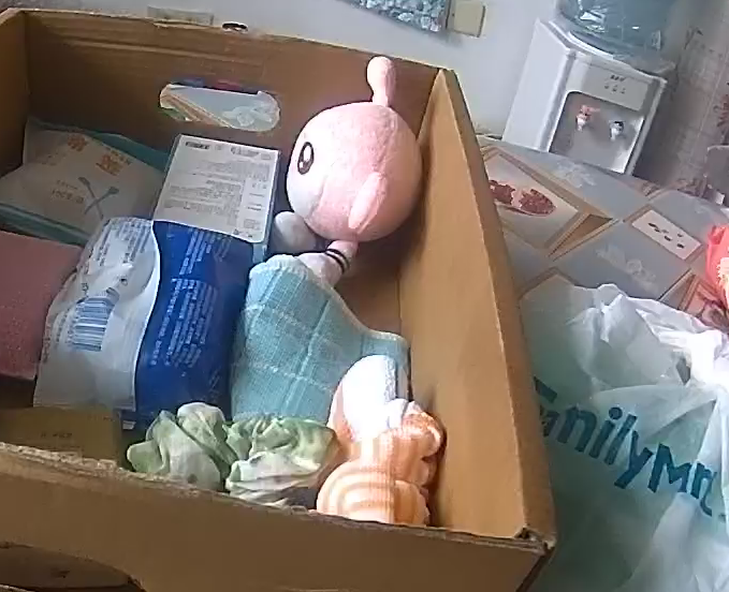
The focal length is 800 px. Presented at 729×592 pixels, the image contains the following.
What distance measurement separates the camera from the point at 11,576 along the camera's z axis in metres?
0.264

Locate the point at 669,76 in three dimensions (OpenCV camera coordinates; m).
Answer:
(0.746, -0.546, 1.796)

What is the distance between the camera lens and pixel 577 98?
181.0 centimetres

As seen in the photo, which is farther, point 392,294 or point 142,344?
point 392,294

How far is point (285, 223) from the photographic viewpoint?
0.496m

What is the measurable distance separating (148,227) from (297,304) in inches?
3.61

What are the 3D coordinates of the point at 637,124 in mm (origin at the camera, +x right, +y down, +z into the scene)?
(666, -428, 1841)

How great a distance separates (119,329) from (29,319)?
0.053 meters

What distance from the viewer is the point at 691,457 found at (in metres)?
0.299

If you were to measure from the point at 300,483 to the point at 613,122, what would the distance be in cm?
174.8

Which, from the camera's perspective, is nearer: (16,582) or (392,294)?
(16,582)

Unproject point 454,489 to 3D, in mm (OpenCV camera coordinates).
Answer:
(33, 67, 278)

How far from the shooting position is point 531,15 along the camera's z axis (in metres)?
1.936

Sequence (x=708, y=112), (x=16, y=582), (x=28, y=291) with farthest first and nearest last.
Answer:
(x=708, y=112) > (x=28, y=291) > (x=16, y=582)

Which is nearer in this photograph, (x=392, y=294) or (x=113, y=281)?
(x=113, y=281)

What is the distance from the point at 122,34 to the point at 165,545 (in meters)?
0.408

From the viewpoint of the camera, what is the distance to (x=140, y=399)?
1.135ft

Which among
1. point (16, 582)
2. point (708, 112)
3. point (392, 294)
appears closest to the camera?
point (16, 582)

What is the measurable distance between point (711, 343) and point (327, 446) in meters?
0.193

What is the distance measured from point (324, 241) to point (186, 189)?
93 millimetres

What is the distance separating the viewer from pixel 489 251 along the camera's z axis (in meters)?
0.327

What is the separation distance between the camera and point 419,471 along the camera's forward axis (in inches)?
11.75

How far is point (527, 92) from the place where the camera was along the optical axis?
6.404 ft
